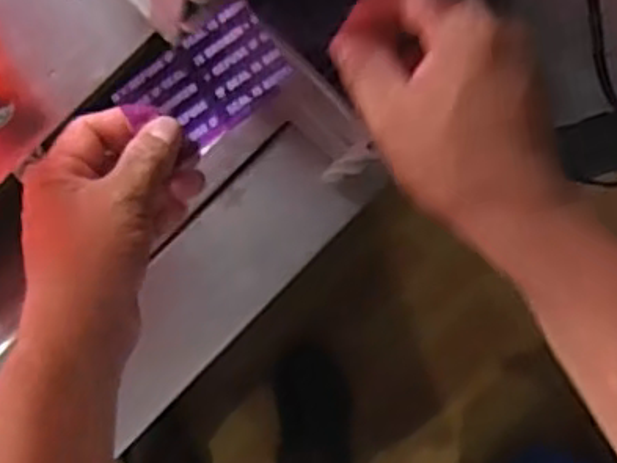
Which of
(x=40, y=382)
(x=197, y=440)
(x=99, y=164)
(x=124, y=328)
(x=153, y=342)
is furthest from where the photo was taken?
(x=197, y=440)

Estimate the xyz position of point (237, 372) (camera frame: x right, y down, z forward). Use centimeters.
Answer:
(-9.0, 18.0, 111.7)

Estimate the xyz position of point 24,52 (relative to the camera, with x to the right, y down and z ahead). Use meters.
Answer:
(-0.186, -0.117, 0.571)

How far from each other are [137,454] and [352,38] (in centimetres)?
82.2

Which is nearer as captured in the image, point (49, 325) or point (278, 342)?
point (49, 325)

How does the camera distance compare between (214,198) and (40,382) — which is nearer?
(40,382)

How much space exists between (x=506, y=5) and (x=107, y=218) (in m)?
0.286

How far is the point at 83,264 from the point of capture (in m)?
0.374

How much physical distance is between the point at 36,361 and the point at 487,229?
7.59 inches

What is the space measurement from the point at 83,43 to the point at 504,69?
0.314 metres

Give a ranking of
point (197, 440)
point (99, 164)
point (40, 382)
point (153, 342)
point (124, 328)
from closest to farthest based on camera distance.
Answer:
point (40, 382), point (124, 328), point (99, 164), point (153, 342), point (197, 440)

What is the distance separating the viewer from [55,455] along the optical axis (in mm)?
347

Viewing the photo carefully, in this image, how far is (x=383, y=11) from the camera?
1.292 feet

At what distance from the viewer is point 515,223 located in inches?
14.01

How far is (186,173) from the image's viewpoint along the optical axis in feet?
1.477

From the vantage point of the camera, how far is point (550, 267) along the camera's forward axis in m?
0.351

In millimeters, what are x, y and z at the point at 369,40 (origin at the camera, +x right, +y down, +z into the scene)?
(26, -84, 397)

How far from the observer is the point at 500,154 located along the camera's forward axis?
1.171 ft

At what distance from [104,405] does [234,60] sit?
179 millimetres

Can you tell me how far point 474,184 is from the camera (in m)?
0.361

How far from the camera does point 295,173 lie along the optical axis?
60.1 centimetres

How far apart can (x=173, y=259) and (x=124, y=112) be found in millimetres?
169

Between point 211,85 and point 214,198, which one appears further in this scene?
point 214,198
